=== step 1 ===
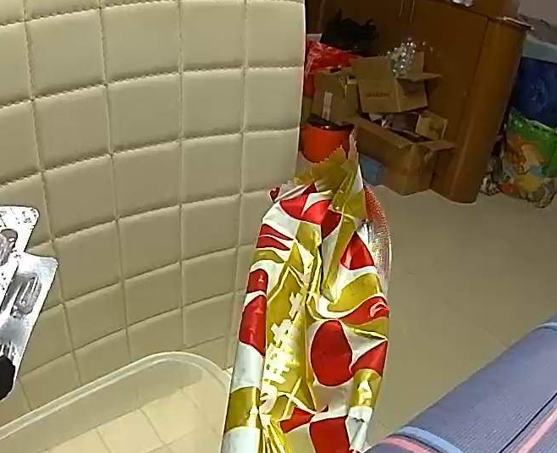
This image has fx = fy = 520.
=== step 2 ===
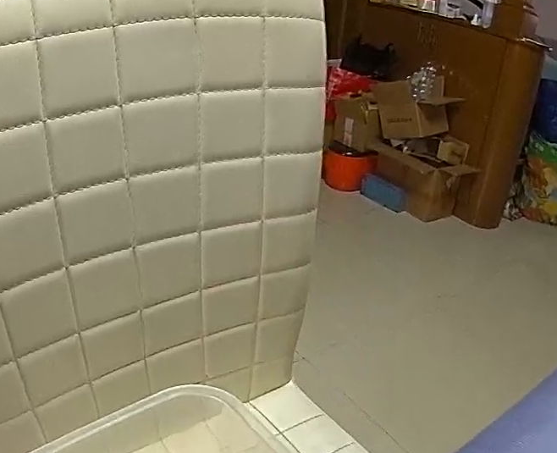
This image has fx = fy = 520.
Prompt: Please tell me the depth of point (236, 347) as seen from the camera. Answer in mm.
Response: About 558 millimetres

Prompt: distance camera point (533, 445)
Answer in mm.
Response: About 211 millimetres

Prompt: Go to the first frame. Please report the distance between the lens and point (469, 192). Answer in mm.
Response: About 2279 millimetres

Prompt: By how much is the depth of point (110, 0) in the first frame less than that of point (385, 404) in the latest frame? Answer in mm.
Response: 863 millimetres

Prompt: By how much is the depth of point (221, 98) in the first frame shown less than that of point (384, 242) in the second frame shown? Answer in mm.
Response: 1515 millimetres

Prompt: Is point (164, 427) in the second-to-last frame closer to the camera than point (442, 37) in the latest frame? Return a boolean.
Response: True

